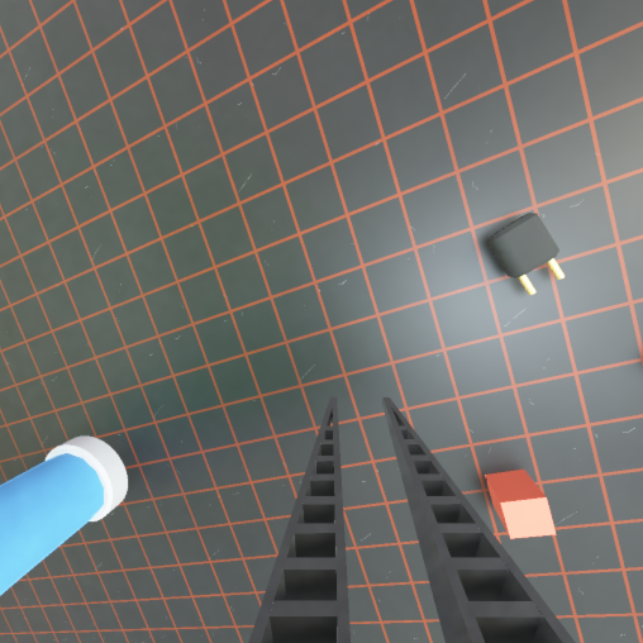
Prompt: depth from camera for the plug at (525, 248)
No need to be exact.
Response: That's 17cm.

Prompt: depth from camera for the spot at (291, 177)
No need to be exact.
Response: That's 21cm.

Prompt: depth from camera for the block at (520, 504)
No need to be exact.
Response: That's 18cm.

Prompt: depth from camera for the spot at (274, 261)
No need to be exact.
Response: That's 22cm.

Prompt: depth from camera for the spot at (499, 17)
No need to be exact.
Response: That's 17cm.

Prompt: depth from camera for the spot at (528, 68)
No need to be exact.
Response: That's 17cm.

